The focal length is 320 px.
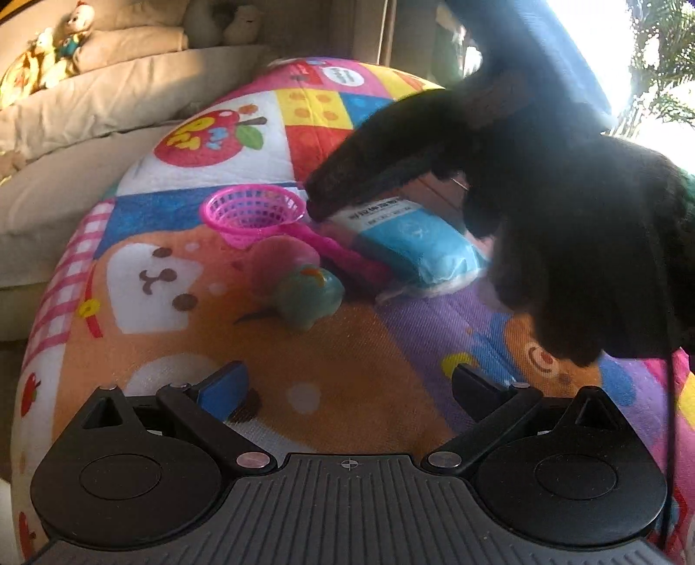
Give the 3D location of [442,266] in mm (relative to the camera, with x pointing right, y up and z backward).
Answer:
(54, 12, -181)

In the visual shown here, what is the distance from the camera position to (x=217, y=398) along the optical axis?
10.5 cm

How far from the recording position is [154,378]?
13.9cm

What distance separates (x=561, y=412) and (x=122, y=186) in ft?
1.294

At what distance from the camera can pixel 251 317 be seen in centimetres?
18.6

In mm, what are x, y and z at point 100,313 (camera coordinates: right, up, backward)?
(-158, -16, -162)

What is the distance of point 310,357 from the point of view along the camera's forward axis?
17.1 centimetres

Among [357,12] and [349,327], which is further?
[357,12]

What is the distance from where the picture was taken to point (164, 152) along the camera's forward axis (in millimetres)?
311

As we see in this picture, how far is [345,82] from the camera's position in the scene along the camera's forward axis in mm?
468

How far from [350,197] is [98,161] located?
0.888m

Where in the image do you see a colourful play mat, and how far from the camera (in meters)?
(183, 278), 0.202 meters

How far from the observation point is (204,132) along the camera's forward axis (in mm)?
336

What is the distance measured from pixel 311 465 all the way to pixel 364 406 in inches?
3.75

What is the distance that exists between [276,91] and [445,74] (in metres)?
1.295

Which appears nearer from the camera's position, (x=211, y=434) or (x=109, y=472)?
(x=109, y=472)

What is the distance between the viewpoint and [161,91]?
83.6cm

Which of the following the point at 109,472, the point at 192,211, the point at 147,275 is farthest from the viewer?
the point at 192,211

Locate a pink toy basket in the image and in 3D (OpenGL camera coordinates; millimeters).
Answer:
[254, 213], at (-76, 60, -254)
